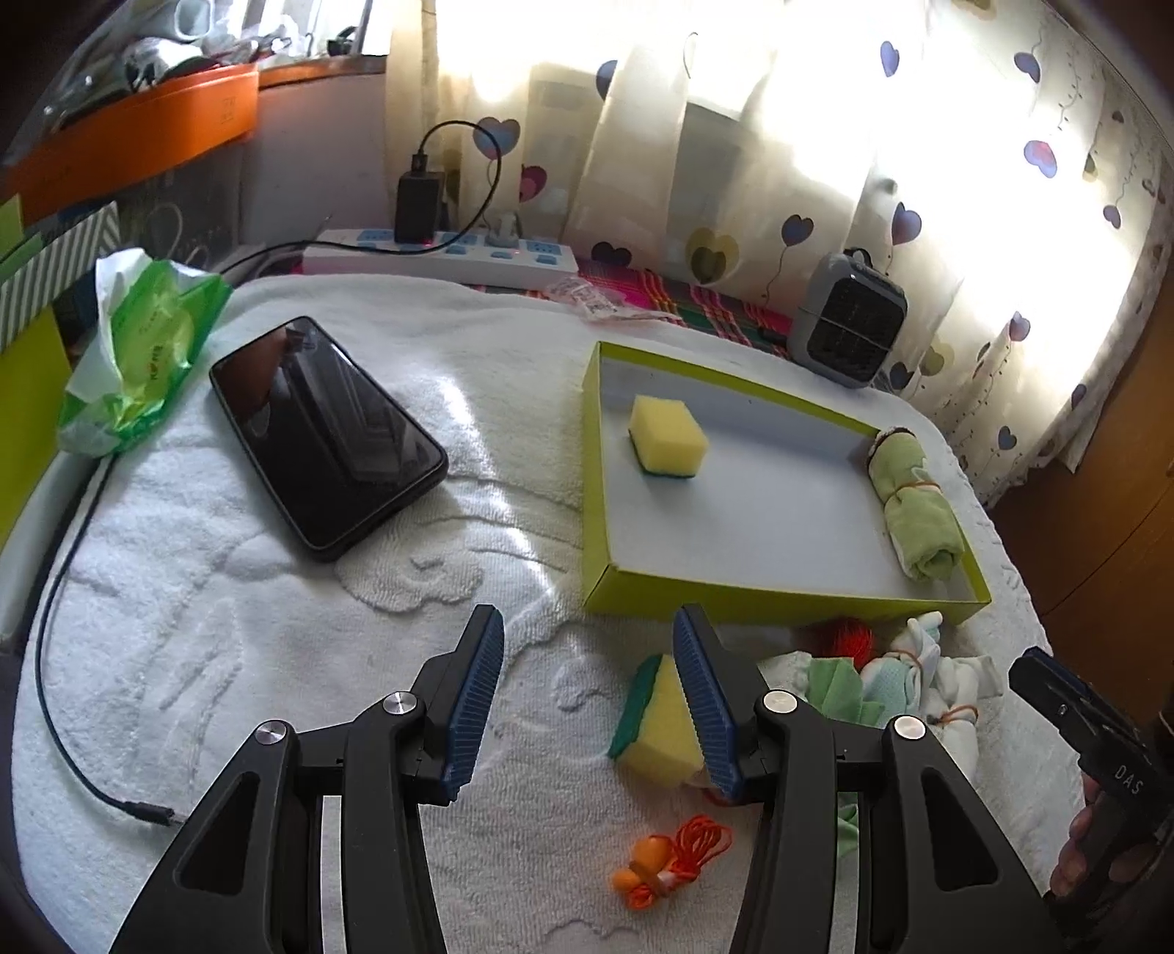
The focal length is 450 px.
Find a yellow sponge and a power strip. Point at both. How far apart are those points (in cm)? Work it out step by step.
Yellow sponge: at (670, 442), depth ≈ 20.7 cm
Power strip: at (532, 266), depth ≈ 35.3 cm
Difference in the image plane ≈ 19.4 cm
Depth difference = 35.3 − 20.7 = 14.6 cm
Distance = √(difference in the image plane² + depth difference²) = √(19.4² + 14.6²) = 24.3 cm
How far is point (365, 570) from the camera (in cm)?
16.2
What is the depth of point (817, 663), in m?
0.146
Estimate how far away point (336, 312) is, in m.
0.259
